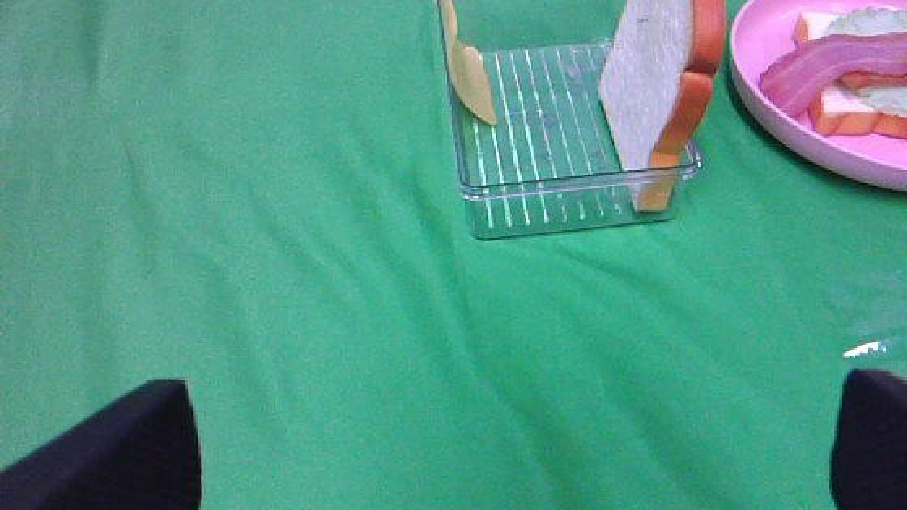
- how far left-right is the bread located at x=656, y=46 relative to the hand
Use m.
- Right by 0.083 m
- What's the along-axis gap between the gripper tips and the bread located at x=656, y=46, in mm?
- 344 mm
